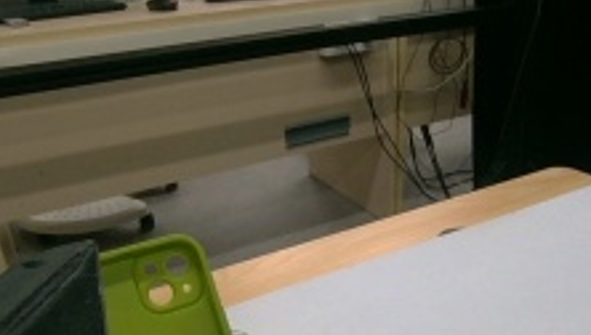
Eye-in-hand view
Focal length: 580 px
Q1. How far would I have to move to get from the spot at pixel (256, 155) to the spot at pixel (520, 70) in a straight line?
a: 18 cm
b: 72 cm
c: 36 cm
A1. b

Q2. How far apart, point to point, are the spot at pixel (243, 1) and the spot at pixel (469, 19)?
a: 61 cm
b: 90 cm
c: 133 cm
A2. a

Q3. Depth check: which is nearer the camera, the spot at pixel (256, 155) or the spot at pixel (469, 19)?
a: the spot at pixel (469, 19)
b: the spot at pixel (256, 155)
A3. a

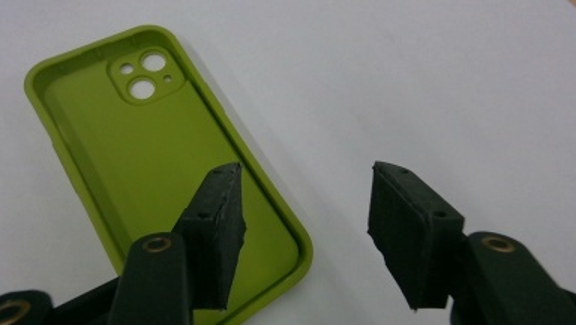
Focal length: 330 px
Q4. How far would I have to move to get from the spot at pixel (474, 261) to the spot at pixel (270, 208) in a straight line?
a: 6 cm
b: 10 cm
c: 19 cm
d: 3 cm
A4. b

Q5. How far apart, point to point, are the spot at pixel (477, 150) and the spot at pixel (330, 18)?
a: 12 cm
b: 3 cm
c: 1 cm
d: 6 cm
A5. a

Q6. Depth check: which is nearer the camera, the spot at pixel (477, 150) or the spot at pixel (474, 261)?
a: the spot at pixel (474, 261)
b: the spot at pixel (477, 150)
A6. a

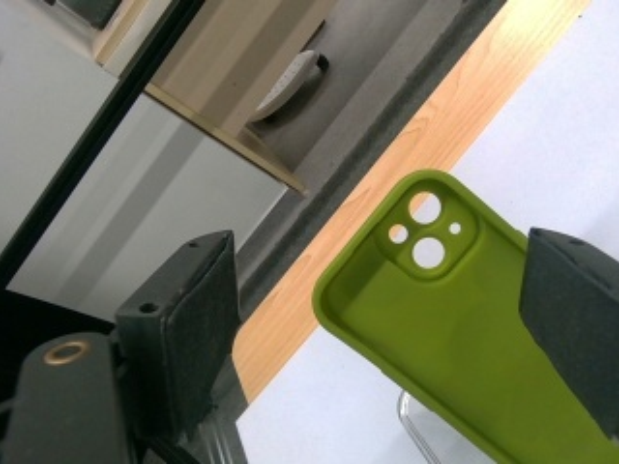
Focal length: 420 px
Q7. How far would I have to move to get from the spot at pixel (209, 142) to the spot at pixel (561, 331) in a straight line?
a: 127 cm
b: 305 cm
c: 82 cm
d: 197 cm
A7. a

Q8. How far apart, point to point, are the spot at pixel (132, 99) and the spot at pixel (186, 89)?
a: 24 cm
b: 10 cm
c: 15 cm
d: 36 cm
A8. d

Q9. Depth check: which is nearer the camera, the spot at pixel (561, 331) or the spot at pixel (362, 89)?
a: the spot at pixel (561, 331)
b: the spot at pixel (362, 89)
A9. a

